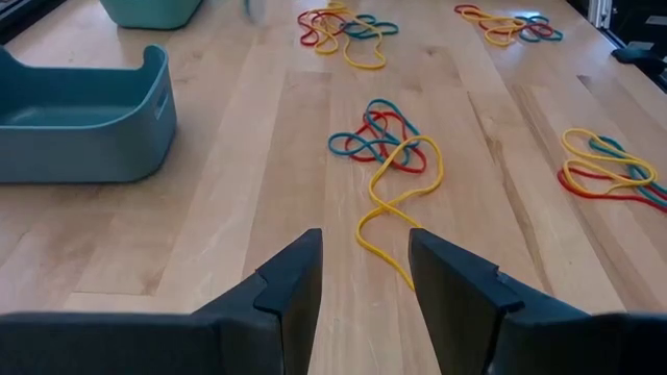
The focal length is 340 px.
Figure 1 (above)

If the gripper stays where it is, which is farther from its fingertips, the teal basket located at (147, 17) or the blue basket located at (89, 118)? teal basket
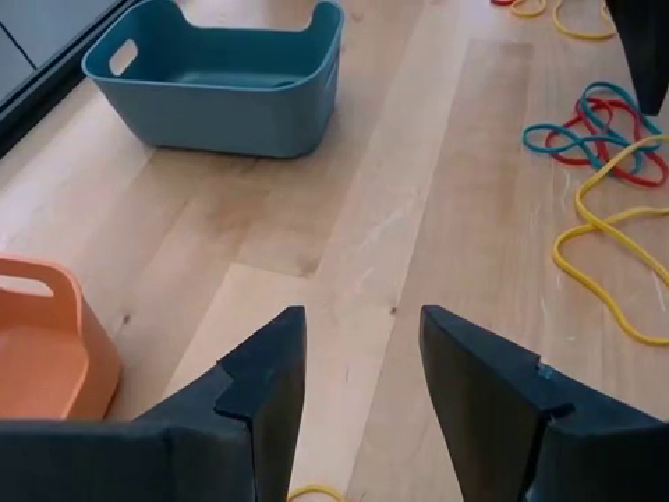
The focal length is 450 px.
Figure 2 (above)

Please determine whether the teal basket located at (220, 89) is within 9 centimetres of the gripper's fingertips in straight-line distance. No
